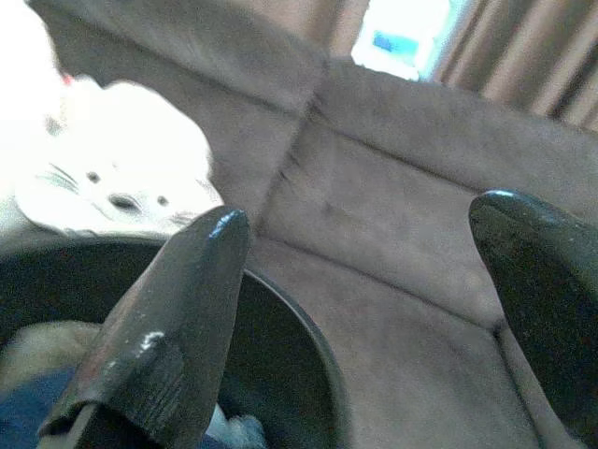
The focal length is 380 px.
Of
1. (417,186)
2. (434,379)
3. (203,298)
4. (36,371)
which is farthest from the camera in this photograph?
(417,186)

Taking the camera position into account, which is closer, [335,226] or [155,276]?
[155,276]

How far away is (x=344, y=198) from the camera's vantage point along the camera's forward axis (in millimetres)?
918

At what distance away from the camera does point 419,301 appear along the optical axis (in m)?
0.914

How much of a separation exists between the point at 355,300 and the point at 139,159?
0.516 m

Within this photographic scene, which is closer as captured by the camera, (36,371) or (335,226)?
(36,371)

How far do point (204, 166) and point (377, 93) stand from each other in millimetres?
472

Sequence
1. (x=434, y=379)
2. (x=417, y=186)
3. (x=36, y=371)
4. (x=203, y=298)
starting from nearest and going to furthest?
(x=203, y=298), (x=36, y=371), (x=434, y=379), (x=417, y=186)

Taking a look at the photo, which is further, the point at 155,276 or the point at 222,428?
the point at 222,428

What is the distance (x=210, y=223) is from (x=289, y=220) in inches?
33.57

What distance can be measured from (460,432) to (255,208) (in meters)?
0.632

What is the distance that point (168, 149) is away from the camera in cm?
67.8

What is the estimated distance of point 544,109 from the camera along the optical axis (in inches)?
41.20

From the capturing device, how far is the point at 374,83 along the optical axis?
0.921m

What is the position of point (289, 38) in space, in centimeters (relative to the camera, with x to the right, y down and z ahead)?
(-2.8, -45.7, 95.4)

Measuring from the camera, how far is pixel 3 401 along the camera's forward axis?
226mm

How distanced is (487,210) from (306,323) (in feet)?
0.817

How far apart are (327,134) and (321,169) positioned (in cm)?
9.2

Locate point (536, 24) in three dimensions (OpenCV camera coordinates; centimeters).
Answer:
(63.5, -52.0, 100.6)

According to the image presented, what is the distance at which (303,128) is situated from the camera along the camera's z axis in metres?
0.954

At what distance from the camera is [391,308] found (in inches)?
33.31

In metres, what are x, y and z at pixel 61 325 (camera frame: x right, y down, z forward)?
(-0.211, 0.093, 0.329)

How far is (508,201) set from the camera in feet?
0.290
